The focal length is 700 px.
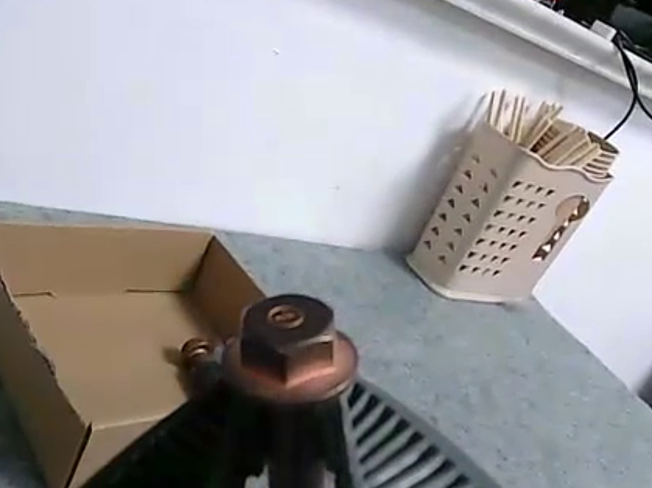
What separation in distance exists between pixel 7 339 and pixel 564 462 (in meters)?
0.410

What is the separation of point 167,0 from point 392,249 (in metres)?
0.362

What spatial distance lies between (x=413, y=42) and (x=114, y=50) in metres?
0.256

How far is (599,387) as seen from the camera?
2.274 ft

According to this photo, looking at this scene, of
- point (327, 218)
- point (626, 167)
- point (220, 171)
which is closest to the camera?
point (220, 171)

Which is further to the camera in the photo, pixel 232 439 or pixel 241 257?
pixel 241 257

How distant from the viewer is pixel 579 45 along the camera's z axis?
68.9 centimetres

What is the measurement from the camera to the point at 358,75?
0.597 metres

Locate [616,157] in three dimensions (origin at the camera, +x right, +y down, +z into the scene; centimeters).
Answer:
(32.9, -9.7, 81.7)

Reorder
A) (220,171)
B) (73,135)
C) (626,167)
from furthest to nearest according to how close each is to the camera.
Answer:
(626,167), (220,171), (73,135)

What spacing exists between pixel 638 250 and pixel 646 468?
443 mm

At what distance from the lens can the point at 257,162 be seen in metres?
0.589

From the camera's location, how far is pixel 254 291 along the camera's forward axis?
1.446ft

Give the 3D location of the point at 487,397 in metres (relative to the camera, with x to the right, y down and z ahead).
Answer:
(0.132, 0.125, 0.572)

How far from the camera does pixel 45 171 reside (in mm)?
493

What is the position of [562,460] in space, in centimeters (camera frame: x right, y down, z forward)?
(18.1, 16.6, 53.6)

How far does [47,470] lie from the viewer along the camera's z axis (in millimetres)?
298

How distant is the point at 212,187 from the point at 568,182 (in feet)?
1.201

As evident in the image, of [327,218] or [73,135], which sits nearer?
[73,135]

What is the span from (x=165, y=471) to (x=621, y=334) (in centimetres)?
108.8

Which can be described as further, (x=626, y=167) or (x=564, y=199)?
(x=626, y=167)

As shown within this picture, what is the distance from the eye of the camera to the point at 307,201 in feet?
2.110

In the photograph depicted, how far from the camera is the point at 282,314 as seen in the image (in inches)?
4.51
